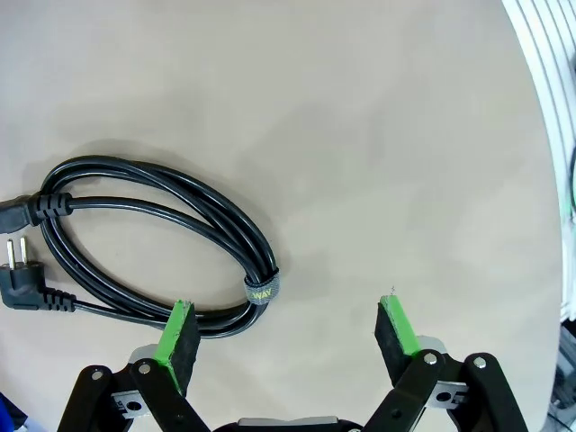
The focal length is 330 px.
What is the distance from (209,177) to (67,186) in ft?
0.292

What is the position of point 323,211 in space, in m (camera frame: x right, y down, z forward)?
(0.020, -0.006, 0.179)

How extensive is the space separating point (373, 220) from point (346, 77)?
0.263 feet

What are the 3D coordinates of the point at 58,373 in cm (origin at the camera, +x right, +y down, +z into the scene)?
(-21.1, 14.0, 22.4)

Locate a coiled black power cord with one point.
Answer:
(54, 203)

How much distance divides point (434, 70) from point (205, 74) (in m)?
0.121

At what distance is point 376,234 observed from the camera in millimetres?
187

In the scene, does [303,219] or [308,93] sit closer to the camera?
[308,93]

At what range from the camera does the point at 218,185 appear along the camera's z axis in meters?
0.170

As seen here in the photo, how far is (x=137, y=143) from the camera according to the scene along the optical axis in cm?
15.8

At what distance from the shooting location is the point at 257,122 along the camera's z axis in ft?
0.521

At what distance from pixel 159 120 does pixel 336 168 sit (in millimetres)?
96

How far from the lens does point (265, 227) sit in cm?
18.0

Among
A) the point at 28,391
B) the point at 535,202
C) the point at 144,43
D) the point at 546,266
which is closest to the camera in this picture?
the point at 144,43

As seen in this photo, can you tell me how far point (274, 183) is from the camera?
17.1 centimetres

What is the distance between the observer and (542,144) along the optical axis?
0.170 metres

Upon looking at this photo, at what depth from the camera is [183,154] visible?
16.2cm

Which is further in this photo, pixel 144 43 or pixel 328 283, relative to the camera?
pixel 328 283
